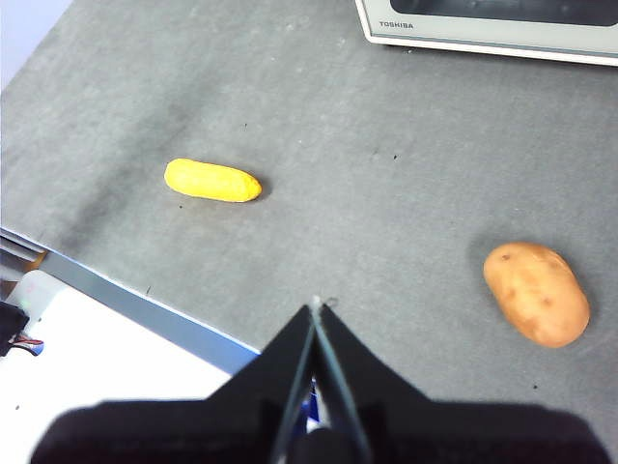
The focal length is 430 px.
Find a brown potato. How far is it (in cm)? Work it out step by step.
Pixel: (536, 293)
Opposite edges: (510, 242), (565, 344)
Size in pixels = sqrt((565 - 510)^2 + (344 - 242)^2) = 116 px
True size: about 8.9 cm
Depth = focal length * true size / size in pixels = 430 * 8.9 / 116 = 33.0 cm
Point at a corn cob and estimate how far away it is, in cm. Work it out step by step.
Pixel: (212, 181)
Opposite edges: (209, 199), (216, 164)
Size in pixels = sqrt((216 - 209)^2 + (199 - 164)^2) = 36 px
True size: about 4.3 cm
Depth = focal length * true size / size in pixels = 430 * 4.3 / 36 = 51.4 cm
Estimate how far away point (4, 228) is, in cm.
64.9
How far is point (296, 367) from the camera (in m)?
0.09
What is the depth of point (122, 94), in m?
0.69
